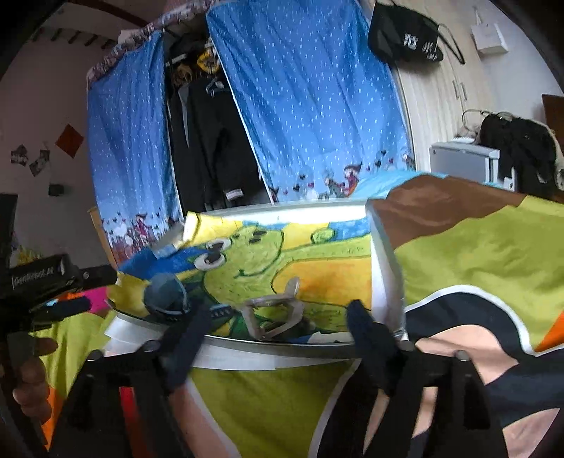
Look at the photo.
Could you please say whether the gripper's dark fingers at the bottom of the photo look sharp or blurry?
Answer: Blurry
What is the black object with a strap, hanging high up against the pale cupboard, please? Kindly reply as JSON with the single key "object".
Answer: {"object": "bag"}
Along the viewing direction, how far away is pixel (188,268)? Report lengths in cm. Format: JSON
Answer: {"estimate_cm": 31.2}
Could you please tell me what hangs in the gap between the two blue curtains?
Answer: Dark clothes
